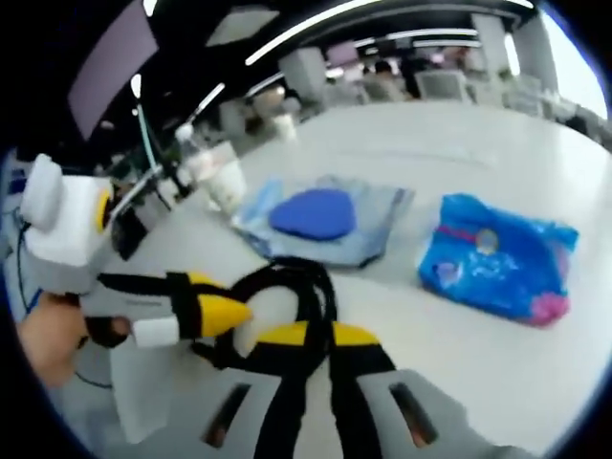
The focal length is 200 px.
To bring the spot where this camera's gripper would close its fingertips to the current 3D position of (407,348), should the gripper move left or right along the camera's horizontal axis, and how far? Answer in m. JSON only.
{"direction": "right", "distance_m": 0.045}

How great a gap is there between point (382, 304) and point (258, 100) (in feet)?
16.842

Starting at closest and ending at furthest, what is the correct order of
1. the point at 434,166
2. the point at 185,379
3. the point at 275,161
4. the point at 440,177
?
the point at 185,379 < the point at 440,177 < the point at 434,166 < the point at 275,161

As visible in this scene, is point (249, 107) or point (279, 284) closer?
point (279, 284)

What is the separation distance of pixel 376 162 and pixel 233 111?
5.026 m

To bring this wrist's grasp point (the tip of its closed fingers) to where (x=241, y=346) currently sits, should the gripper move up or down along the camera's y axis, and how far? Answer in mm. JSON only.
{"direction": "down", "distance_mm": 34}

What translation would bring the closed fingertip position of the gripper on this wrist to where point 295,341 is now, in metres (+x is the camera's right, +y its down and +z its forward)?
(-0.021, -0.005, -0.043)

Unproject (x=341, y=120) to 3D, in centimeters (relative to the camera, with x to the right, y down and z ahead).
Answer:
(9.7, -41.3, 65.0)

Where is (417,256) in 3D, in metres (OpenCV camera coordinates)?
(0.082, 0.018, 0.147)

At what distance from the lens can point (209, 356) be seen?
0.388ft

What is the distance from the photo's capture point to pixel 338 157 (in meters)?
0.357

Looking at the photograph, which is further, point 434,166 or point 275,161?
point 275,161

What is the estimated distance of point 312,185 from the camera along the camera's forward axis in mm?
266

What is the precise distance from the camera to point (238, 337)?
0.143 metres

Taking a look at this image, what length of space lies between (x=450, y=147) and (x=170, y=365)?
48.0 cm

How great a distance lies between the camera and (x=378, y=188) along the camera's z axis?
212 mm

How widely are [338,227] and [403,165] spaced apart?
0.510 ft

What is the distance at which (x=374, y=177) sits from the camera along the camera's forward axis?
0.855ft

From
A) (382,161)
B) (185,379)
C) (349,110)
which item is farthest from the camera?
(349,110)

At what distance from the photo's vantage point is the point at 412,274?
13.7cm

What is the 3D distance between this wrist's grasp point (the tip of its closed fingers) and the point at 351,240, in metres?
0.071

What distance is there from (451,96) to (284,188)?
2.058m

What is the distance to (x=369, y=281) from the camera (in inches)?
5.80

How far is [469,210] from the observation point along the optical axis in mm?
111

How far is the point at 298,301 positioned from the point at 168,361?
0.159 m

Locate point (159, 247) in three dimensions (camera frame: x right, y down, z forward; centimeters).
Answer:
(-35.8, 3.1, 36.6)

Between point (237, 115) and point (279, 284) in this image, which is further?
point (237, 115)
